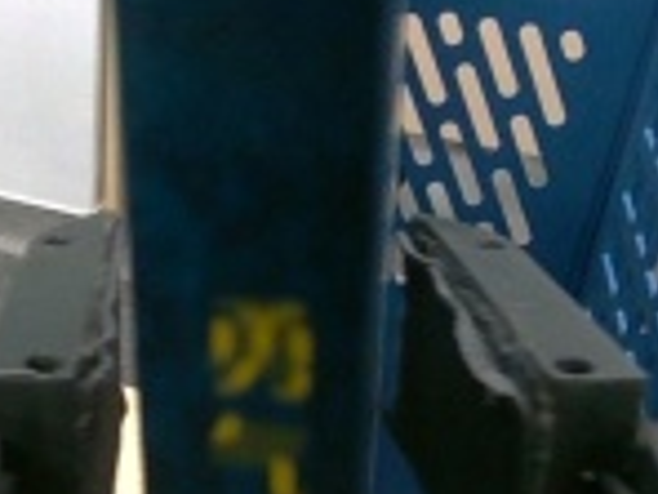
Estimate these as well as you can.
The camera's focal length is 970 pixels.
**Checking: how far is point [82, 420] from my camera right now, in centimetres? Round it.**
7 centimetres.

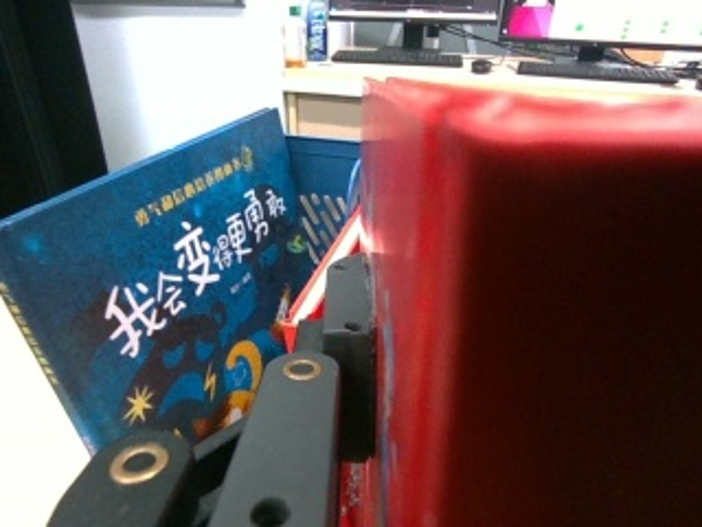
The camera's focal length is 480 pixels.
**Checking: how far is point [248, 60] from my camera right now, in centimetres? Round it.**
146 centimetres.

